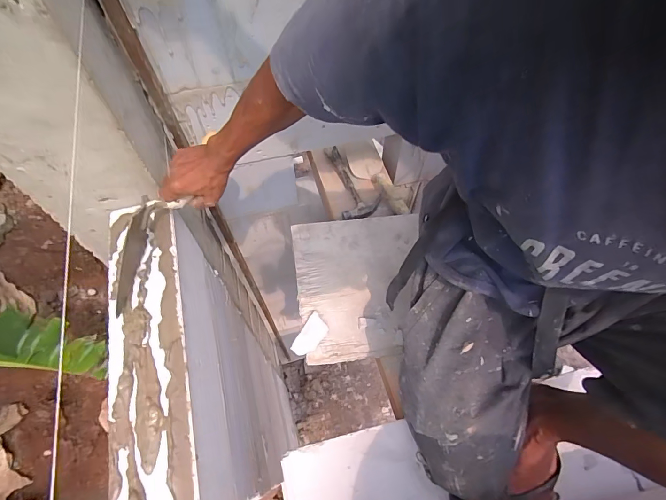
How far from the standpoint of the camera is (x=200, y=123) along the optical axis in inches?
27.47

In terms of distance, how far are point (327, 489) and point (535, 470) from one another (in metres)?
0.292

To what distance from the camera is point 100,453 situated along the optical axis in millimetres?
1641

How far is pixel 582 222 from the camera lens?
0.787ft

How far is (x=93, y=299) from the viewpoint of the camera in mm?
1864

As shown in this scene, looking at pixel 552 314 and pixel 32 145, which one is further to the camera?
pixel 32 145

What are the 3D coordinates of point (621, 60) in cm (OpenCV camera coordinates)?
(13.3, -8.7, 17.2)

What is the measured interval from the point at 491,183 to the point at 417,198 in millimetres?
857

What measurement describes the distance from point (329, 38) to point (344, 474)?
1.857 feet

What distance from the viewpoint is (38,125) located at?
18.09 inches

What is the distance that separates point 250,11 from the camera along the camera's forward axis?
0.559 m

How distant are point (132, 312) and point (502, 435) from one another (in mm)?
521

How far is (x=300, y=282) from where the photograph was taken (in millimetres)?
756

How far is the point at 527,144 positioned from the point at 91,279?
2.162 metres

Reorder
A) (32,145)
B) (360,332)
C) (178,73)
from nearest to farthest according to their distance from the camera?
(32,145) < (178,73) < (360,332)

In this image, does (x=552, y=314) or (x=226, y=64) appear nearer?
(x=552, y=314)

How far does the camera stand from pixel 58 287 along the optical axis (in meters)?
1.826

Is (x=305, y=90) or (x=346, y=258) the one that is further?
(x=346, y=258)

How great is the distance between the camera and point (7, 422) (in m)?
1.507

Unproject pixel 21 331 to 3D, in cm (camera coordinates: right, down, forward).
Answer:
(-114.3, 29.8, 137.1)

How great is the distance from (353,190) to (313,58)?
63.6cm

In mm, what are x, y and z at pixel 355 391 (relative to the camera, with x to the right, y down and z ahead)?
(134, 830, 2194)

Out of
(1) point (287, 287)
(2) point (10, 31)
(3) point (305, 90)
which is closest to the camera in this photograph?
(3) point (305, 90)
